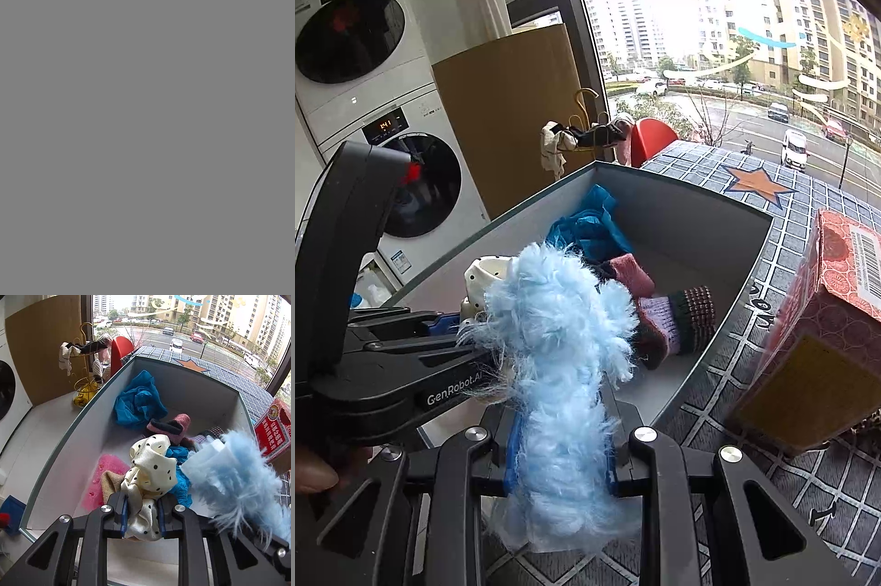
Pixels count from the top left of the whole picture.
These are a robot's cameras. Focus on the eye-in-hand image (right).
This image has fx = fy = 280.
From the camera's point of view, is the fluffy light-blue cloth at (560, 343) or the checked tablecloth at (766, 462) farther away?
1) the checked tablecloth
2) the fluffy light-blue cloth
1
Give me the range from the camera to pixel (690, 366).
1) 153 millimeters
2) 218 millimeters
2
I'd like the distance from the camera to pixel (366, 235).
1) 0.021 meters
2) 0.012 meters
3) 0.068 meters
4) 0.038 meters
3
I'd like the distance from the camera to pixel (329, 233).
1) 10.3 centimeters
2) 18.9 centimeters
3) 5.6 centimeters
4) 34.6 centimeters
3
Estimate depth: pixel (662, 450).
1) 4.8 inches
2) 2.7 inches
2
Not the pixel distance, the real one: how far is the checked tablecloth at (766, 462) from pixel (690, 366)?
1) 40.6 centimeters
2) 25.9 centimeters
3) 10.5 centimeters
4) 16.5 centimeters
3
